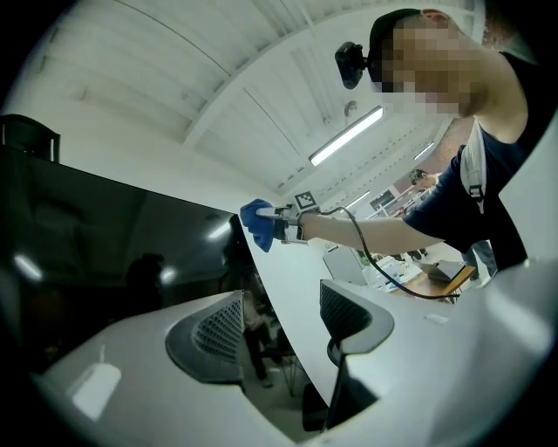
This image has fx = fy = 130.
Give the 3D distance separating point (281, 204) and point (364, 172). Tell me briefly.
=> ~2560 millimetres
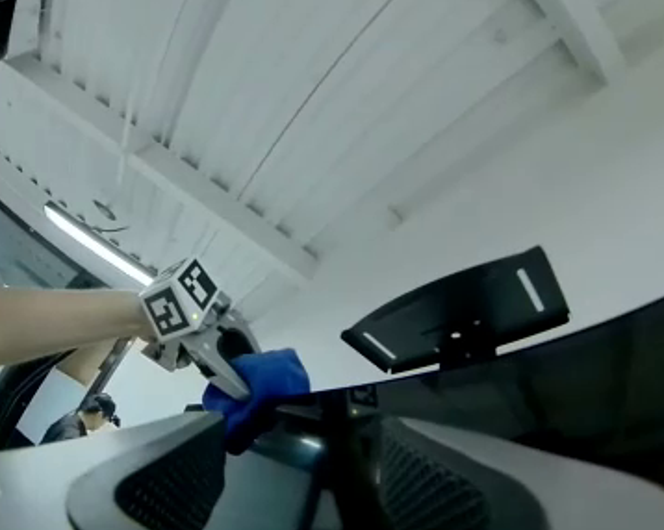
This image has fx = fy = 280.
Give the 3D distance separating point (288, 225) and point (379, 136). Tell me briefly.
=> ~780 millimetres
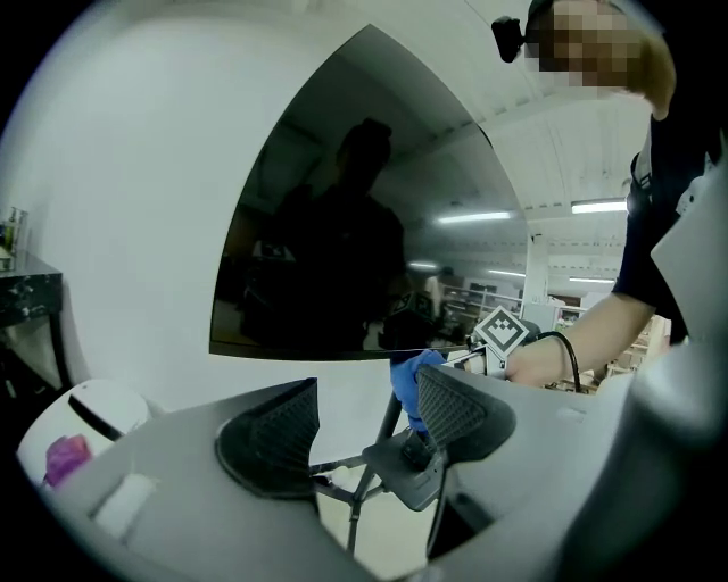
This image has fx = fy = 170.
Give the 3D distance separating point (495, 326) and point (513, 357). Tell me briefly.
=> ~54 millimetres
